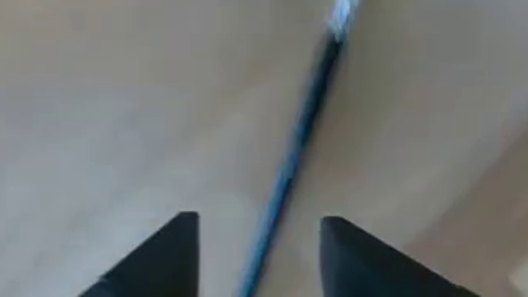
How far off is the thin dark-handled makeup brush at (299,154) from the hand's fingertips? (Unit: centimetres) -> 7.7 cm.
